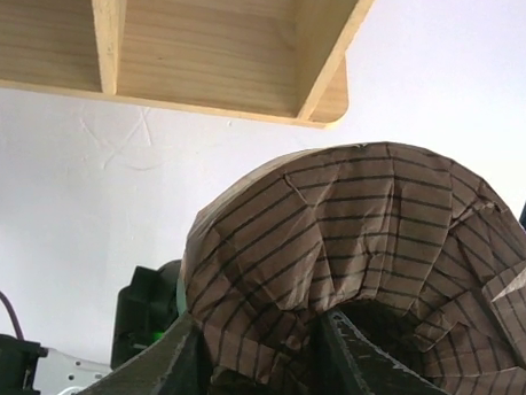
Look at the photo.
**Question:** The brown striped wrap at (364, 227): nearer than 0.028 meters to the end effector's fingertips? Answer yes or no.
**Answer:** no

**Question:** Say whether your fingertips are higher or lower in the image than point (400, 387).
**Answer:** higher

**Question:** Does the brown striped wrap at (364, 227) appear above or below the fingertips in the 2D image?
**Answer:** above

